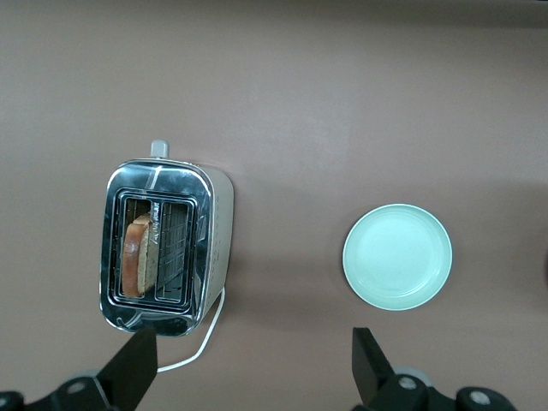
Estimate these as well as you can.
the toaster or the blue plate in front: The toaster
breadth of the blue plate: 199 mm
